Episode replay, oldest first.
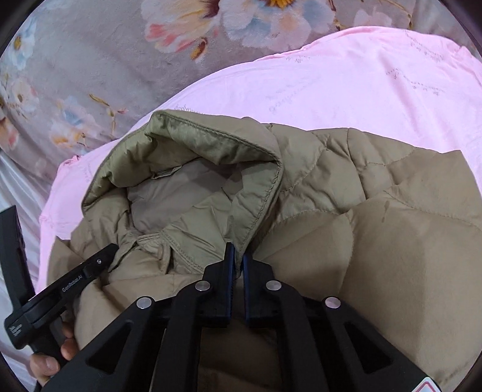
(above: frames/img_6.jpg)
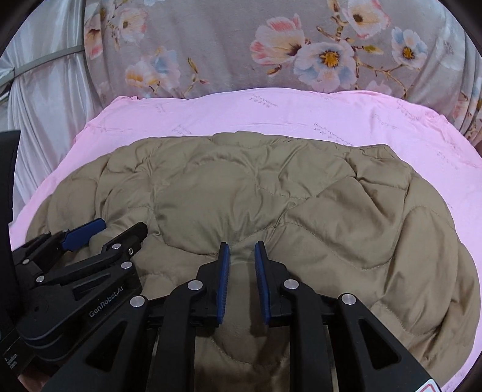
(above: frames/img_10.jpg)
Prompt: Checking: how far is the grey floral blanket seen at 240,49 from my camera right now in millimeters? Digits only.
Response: 481

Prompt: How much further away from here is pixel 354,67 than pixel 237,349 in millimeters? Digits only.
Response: 356

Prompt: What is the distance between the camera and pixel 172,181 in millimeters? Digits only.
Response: 174

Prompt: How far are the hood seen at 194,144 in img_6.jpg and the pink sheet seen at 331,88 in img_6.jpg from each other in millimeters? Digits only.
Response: 178

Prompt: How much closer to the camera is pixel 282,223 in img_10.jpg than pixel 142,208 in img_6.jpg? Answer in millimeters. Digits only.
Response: 57

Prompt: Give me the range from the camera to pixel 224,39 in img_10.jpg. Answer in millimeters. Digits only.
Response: 455

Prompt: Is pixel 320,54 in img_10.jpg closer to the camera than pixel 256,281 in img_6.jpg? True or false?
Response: false

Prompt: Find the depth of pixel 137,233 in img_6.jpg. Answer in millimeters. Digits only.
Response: 171

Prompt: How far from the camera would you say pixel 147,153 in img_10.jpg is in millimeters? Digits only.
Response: 225

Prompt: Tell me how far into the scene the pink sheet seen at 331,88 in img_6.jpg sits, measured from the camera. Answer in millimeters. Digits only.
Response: 183

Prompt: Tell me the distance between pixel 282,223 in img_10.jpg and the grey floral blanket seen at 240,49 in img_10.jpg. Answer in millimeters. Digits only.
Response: 609

